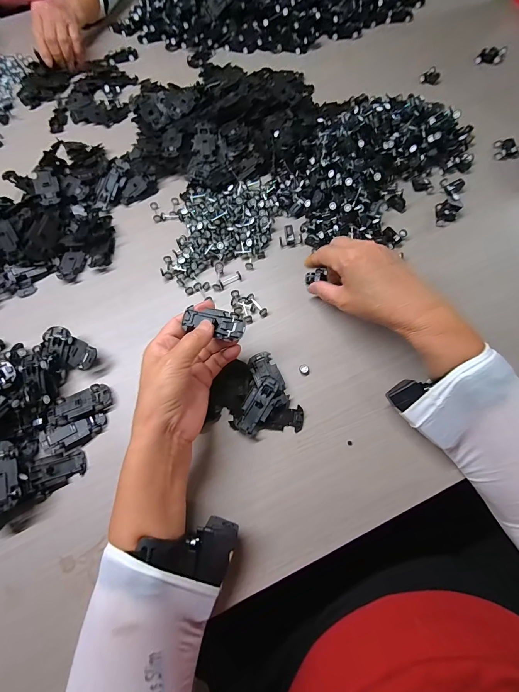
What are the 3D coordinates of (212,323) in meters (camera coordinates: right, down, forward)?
(-0.048, -0.023, 0.318)

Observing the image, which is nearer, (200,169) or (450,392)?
(450,392)

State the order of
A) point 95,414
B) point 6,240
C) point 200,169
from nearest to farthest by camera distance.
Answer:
1. point 95,414
2. point 6,240
3. point 200,169

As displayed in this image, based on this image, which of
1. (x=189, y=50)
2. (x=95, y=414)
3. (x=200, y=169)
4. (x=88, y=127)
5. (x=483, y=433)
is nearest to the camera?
(x=483, y=433)

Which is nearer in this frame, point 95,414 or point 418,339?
point 418,339

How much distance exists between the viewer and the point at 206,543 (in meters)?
0.265

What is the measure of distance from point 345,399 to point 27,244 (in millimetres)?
443

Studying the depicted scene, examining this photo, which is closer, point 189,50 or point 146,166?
point 146,166

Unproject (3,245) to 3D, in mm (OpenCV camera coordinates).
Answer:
(-328, -129, 394)

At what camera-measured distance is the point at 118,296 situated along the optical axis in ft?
1.355

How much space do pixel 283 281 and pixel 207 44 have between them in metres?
0.550

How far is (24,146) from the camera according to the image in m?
0.534

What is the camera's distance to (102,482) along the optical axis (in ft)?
1.090

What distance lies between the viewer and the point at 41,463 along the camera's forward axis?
1.080 ft

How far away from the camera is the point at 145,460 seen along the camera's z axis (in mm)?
253

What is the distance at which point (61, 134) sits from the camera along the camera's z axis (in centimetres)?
53.7

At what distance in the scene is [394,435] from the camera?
324 millimetres

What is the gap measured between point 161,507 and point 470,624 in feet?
0.998

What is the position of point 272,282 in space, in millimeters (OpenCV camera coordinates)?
(17, -84, 406)

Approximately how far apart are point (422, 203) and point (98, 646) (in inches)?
22.65

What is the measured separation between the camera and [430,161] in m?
0.460

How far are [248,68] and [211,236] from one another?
395 mm

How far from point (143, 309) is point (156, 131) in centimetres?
30.8
